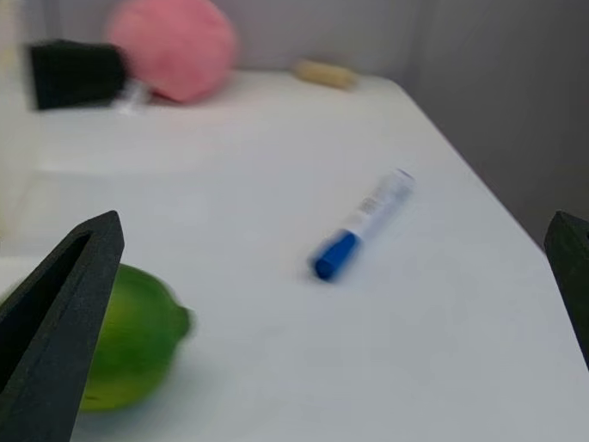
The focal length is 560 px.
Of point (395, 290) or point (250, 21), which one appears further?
point (250, 21)

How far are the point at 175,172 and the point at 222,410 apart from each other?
8.98 inches

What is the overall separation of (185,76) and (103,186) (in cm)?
16.9

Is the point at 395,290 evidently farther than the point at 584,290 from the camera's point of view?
Yes

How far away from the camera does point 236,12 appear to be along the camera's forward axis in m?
0.60

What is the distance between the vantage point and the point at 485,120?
27.53 inches

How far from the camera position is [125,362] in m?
0.22

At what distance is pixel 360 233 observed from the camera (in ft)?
1.19

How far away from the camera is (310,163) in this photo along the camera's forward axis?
1.526 feet

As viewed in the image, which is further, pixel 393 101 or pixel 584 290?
pixel 393 101

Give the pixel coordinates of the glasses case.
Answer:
[75,73]

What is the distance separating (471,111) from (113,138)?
1.427 feet

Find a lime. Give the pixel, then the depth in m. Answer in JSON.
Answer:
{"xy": [133, 340], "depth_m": 0.222}

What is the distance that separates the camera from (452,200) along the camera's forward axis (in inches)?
17.11

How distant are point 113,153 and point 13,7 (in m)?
0.14

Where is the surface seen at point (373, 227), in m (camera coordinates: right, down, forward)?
(0.053, 0.005, 0.373)

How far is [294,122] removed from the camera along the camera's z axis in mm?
533

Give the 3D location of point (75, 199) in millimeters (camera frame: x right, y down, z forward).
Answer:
(-154, -15, 386)

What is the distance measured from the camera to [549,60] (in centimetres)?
66.6
